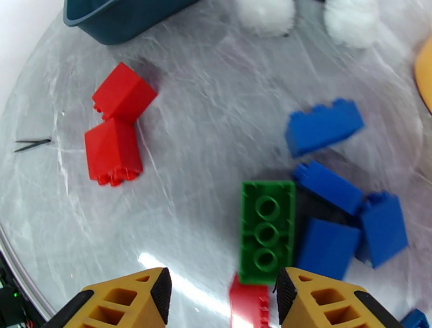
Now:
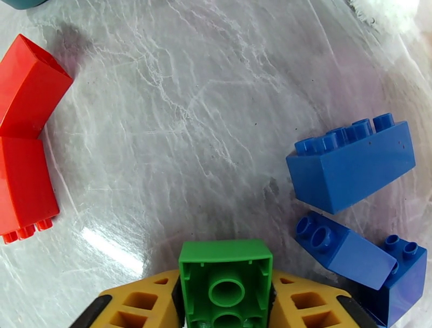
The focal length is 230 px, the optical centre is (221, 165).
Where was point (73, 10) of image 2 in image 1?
[150, 51]
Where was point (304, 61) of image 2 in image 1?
[294, 79]
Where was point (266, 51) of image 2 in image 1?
[270, 75]
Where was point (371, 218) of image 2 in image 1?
[353, 177]
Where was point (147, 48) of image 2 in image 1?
[202, 77]
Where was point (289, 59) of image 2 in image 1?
[284, 79]
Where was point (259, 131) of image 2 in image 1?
[267, 120]
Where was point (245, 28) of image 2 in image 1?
[258, 63]
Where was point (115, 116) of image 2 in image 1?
[186, 114]
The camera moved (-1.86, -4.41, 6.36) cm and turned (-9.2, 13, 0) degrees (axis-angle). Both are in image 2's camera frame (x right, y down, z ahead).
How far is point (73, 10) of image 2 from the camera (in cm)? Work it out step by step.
In image 1: (150, 51)
Lens distortion: too large to triangulate
Estimated depth ≈ 8.4 cm
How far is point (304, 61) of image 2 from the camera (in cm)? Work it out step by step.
In image 1: (294, 79)
Lens distortion: too large to triangulate
Estimated depth ≈ 9.3 cm
